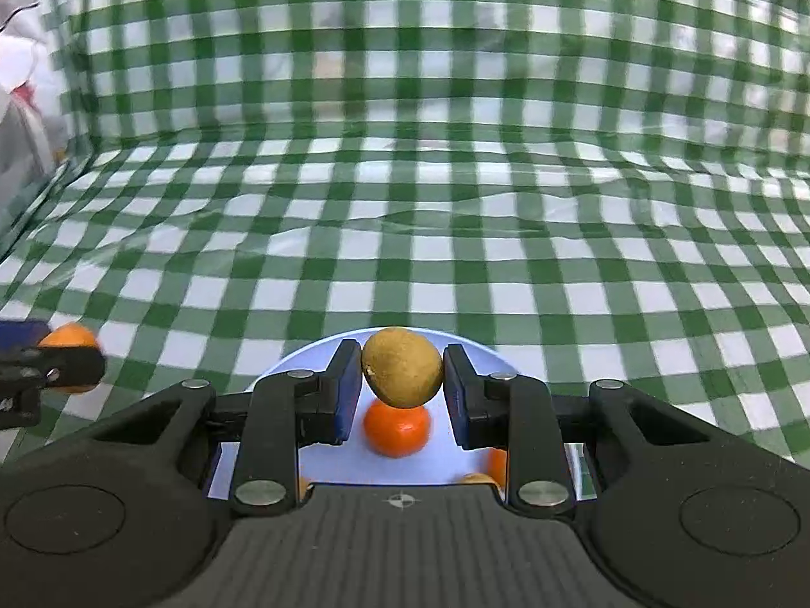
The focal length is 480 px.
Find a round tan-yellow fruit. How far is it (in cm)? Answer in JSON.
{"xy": [401, 365], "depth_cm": 12.7}
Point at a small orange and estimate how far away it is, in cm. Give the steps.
Location: (398, 432)
Endpoints: (363, 425), (429, 435)
Apparent size = sqrt((429 - 363)^2 + (435 - 425)^2) = 67 px
Real size ≈ 3.7 cm
Depth = focal length * real size / apparent size = 480 * 3.7 / 67 = 26.5 cm
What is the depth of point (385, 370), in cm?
12.8
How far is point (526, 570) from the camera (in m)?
0.04
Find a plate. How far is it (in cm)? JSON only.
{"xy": [351, 461], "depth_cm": 25.7}
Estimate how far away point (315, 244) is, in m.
0.41
